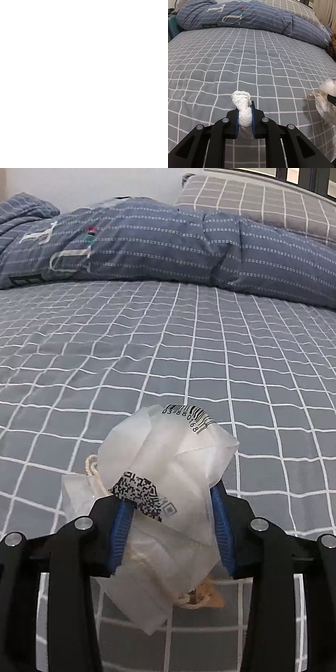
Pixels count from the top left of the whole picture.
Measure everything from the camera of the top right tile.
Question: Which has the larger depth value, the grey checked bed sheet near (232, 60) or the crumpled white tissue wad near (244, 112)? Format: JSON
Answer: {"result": "grey checked bed sheet"}

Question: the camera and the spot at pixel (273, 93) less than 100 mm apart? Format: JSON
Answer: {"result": false}

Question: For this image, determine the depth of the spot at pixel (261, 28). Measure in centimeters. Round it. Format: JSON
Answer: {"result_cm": 53}

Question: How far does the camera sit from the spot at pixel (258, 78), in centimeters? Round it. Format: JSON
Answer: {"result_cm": 23}

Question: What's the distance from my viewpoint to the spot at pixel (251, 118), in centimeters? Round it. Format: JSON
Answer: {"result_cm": 8}

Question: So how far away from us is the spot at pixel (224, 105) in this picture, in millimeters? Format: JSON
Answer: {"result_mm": 163}

